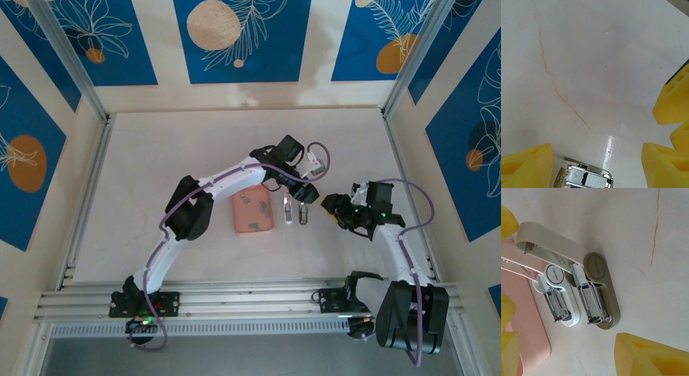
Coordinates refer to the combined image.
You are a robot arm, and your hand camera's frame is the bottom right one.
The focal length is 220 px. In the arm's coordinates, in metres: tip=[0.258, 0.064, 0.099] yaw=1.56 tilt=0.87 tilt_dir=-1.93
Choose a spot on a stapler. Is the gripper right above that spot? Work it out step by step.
Stapler: at (597, 289)
Where the gripper would land: (660, 295)
Gap right in the image ≈ -0.047 m
Gap up in the image ≈ -0.005 m (as if seen from straight overhead; perspective puts the point's pixel above the landing spot)
Image right, in the arm's axes = (cos(yaw), sin(yaw)) = (cos(1.56), sin(1.56)) = (0.011, 1.000)
Image up, in the arm's axes = (-sin(yaw), cos(yaw)) = (-1.000, 0.011)
Move = gap right * image right + gap up * image up = -0.047 * (0.011, 1.000) + (-0.005) * (-1.000, 0.011) = (0.004, -0.047) m
New position = tip + move = (0.258, 0.064) + (0.004, -0.047) = (0.262, 0.017) m
Distance to move = sqrt(0.004^2 + (-0.047)^2) = 0.047 m
Lined up (within 0.02 m)? 0.047 >= 0.02, so no
